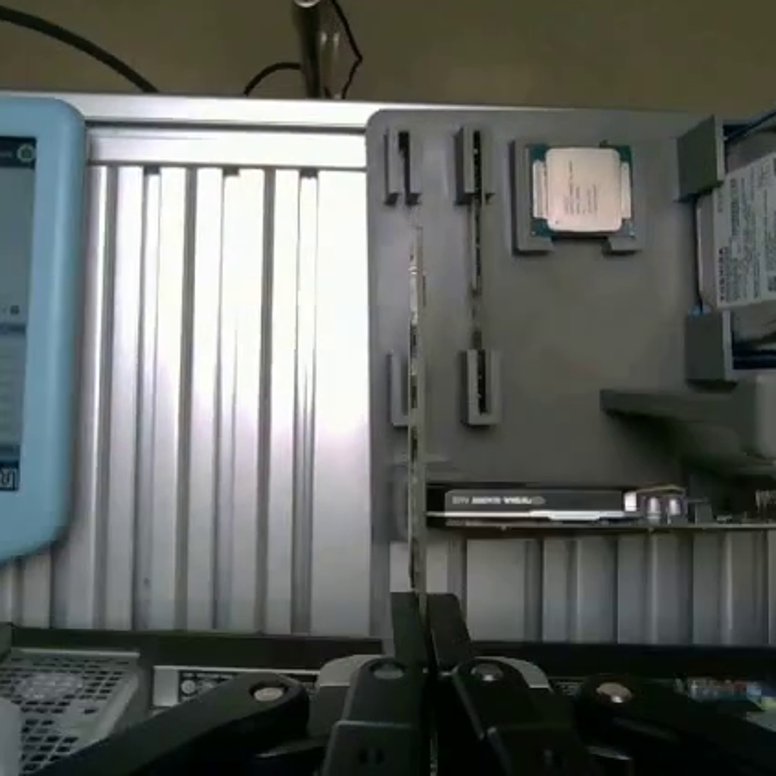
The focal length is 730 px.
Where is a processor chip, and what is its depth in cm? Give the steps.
Position in the image: (578, 182)
Edges: (532, 190), (629, 190)
Span in pixels = 629 - 532 = 97 px
Physical span ~ 4.9 cm
Depth = focal length * physical span / span in pixels = 730 * 4.9 / 97 = 36.9 cm
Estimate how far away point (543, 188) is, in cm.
35.7
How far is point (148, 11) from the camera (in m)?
1.244
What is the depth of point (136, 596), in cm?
35.6
